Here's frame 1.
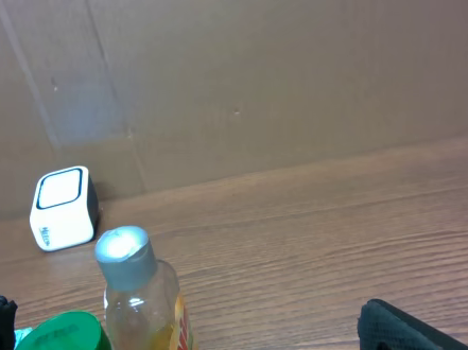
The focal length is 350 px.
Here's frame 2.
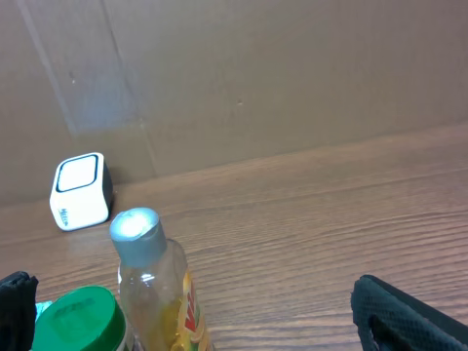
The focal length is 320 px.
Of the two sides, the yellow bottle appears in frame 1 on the left.
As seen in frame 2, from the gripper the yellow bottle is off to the left.
